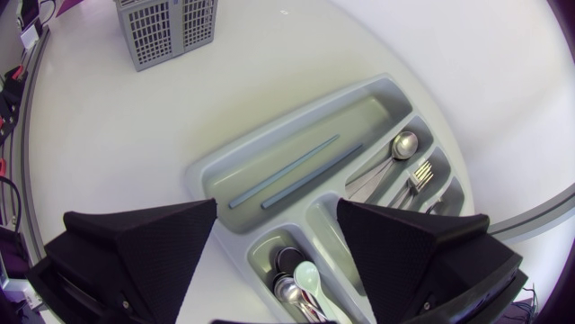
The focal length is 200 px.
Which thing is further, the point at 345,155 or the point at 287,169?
the point at 345,155

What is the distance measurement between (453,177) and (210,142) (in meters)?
0.390

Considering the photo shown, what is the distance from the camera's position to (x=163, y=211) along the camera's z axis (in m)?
0.068

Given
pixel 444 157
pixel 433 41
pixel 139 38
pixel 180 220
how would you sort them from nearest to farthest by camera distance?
pixel 180 220, pixel 139 38, pixel 444 157, pixel 433 41

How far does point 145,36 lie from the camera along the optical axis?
0.200 m

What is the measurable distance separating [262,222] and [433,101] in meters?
0.581

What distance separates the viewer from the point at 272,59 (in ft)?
1.058

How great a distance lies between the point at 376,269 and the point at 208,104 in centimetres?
25.4

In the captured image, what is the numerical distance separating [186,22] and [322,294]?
0.387 meters

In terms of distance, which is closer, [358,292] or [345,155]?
[358,292]

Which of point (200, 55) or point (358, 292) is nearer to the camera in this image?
point (358, 292)

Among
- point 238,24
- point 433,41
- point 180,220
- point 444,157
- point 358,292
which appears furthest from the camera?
point 433,41

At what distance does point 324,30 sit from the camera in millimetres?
426

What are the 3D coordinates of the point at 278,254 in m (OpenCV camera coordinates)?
(-0.001, 0.101, 0.184)

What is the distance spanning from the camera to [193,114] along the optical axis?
0.241m

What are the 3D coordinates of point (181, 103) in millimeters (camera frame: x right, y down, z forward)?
(-129, -64, 243)

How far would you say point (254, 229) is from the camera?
6.81 inches

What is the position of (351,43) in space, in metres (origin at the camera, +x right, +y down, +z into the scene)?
(0.179, -0.268, 0.434)

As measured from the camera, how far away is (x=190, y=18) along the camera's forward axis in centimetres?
22.9

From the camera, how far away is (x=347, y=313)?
0.172m

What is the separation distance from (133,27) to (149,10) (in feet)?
0.099

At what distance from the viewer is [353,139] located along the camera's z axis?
29.3 centimetres

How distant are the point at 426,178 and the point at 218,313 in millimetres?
366
